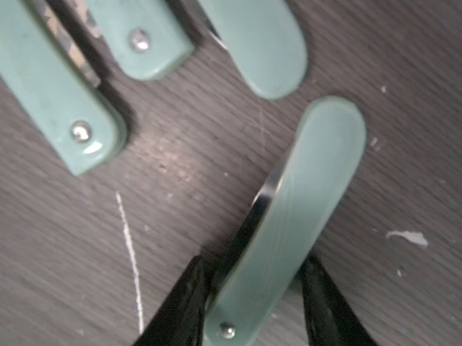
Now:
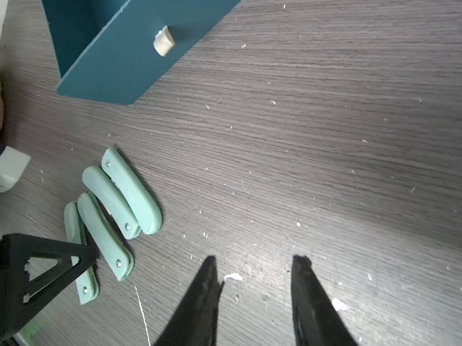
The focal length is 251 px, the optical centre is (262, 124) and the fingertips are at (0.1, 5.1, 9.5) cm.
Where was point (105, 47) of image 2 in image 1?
out of view
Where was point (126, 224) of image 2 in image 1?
[137, 29]
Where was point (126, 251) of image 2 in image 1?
[110, 111]
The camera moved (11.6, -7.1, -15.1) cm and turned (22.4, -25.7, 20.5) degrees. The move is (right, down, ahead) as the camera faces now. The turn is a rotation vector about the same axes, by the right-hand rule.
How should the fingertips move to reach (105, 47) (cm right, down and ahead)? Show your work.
Match in image 1: out of view, so can't triangulate
Depth by eye ≈ 18.6 cm
Right of the camera ≈ -11.6 cm
Down from the camera ≈ -5.3 cm
From the fingertips = (right, down, depth) − fingertips = (-11.6, -5.3, 18.6) − (0.1, 5.1, 9.5) = (-11.7, -10.4, 9.1) cm
Between the fingers? no
